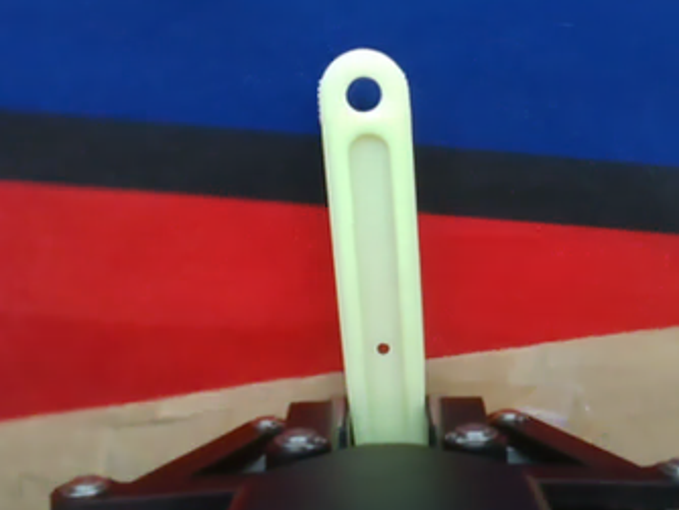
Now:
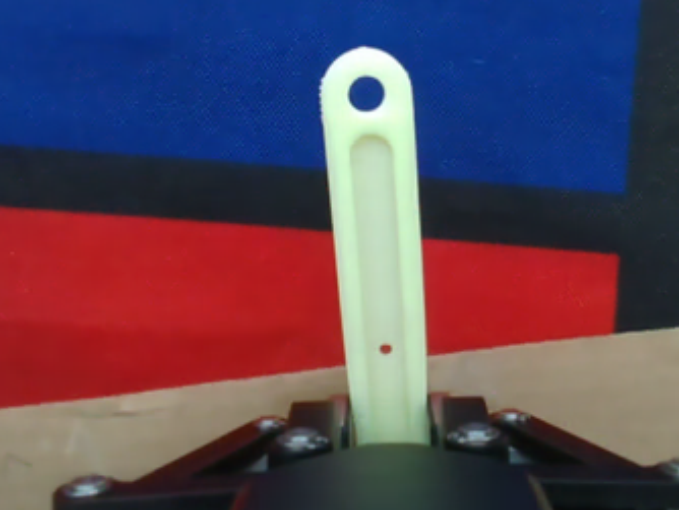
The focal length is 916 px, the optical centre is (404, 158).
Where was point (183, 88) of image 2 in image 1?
[237, 50]
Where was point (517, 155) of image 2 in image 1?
[603, 128]
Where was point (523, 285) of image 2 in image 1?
[609, 270]
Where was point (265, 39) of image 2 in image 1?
out of view
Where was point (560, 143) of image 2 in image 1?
[650, 115]
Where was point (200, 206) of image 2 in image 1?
[255, 182]
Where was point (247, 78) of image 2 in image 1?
[308, 40]
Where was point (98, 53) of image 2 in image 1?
[141, 10]
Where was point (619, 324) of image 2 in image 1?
out of view
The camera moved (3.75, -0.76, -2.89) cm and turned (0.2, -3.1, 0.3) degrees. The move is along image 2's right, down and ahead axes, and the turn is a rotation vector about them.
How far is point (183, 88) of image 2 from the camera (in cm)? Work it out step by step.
Match in image 1: (237, 50)
Lens distortion: small
Corrected for the turn = (237, 50) rotated by (-0.2, 3.1, -0.3) degrees = (287, 55)
Disparity in x = 287 - 183 = 104 px
Pixels from centre = 287 - 404 = -117 px
Depth = (focal length * move right - pixels from centre * move ahead) / disparity = (916 * 3.75 - (-117) * (-2.89)) / 104 = (3435 - 338.13) / 104 = 3096.87 / 104 = 29.8 cm
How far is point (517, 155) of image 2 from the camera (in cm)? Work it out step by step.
Match in image 1: (603, 128)
Lens distortion: small
Corrected for the turn = (603, 128) rotated by (-0.2, 3.1, -0.3) degrees = (655, 130)
Disparity in x = 655 - 517 = 138 px
Pixels from centre = 655 - 404 = 251 px
Depth = (focal length * move right - pixels from centre * move ahead) / disparity = (916 * 3.75 - 251 * (-2.89)) / 138 = (3435 - (-725.39)) / 138 = 4160.39 / 138 = 30.1 cm
